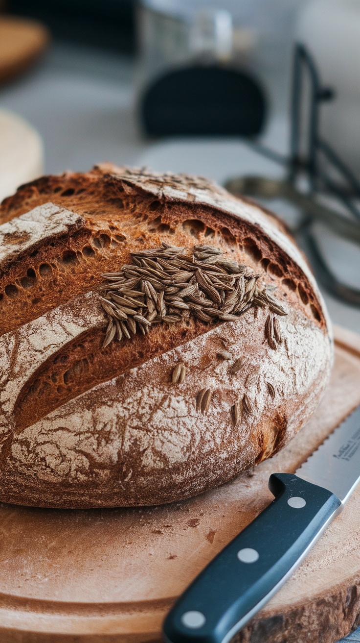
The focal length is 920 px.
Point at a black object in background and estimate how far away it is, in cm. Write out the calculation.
Position in the image: (203, 103)
Edge pixels: (140, 106), (265, 102)
Size in pixels = √((265 - 140)² + (106 - 102)²) = 125 px
Physical size ≈ 14.0 cm
Depth = focal length × physical size / size in pixels = 920 × 14.0 / 125 = 103.0 cm
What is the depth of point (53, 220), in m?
0.599
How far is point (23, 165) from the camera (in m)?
0.832
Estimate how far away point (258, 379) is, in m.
0.582
